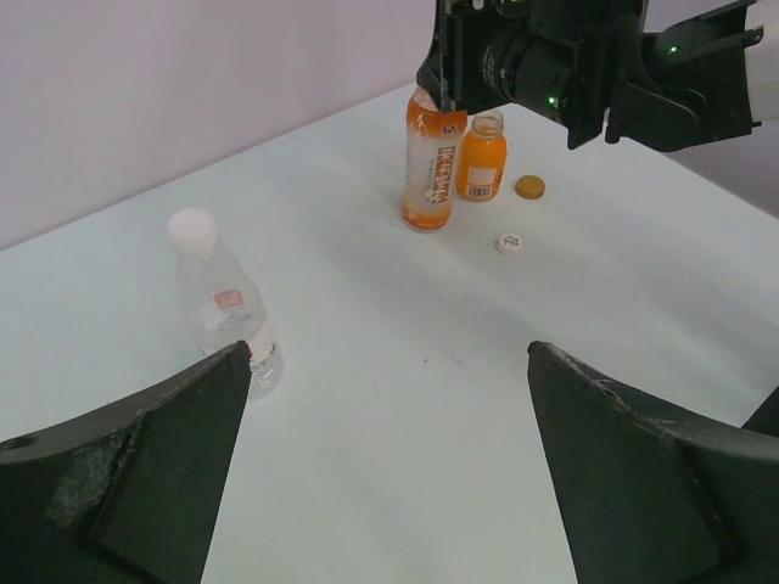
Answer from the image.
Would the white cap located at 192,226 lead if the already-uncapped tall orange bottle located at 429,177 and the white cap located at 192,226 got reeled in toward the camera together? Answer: Yes
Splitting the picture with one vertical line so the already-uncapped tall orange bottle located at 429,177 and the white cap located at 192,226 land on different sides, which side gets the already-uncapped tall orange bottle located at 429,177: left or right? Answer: Right
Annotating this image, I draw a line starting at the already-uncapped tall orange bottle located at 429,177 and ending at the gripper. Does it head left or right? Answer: Left
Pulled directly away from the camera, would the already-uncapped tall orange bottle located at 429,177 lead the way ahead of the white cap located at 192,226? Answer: Yes
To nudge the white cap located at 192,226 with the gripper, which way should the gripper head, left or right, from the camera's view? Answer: Left
